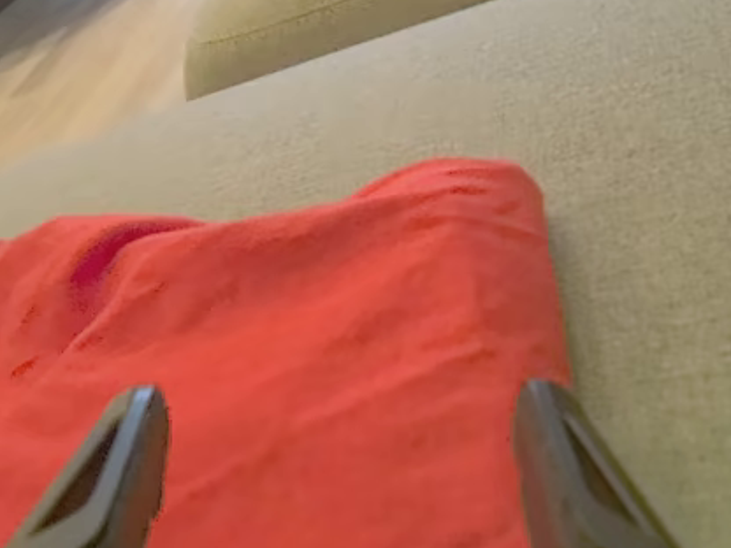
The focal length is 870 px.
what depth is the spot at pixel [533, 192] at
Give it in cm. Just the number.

21.8

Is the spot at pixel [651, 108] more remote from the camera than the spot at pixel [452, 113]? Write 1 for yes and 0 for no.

0

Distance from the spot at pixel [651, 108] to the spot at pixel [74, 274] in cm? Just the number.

17.3

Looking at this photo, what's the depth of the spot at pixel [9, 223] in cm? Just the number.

41.0

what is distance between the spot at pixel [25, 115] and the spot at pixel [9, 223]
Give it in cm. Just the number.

150.6

